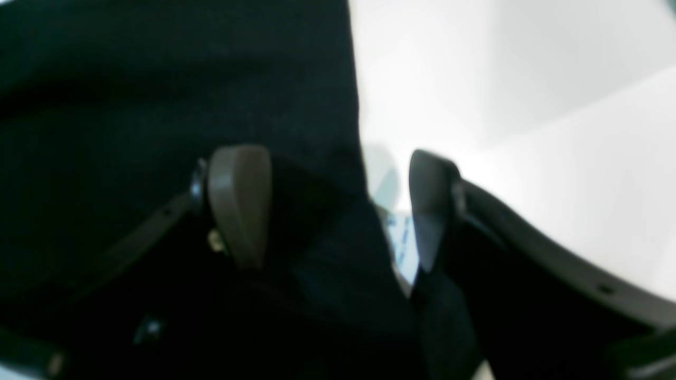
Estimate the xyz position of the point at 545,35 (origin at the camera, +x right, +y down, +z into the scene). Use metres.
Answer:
(0.092, -0.069, 0.127)

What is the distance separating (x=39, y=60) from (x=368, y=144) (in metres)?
0.127

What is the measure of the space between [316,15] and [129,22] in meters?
0.072

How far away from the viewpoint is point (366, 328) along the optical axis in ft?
0.352

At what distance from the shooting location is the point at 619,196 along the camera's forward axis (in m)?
0.135

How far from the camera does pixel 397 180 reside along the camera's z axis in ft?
0.407

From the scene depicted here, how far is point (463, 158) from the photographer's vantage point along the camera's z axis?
12.7 centimetres

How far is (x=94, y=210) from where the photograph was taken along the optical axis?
10.4 centimetres

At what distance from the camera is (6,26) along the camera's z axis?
0.104m

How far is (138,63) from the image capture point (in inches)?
4.39

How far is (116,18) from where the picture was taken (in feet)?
0.357

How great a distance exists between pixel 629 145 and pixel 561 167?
1.43 inches

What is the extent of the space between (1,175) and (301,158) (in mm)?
119

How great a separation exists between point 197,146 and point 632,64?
19.5 cm

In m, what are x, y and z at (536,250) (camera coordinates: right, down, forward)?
(0.040, 0.012, 0.059)

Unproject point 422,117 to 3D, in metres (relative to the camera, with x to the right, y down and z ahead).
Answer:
(0.036, -0.031, 0.123)

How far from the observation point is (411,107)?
123 millimetres

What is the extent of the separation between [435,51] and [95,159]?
13.8 cm
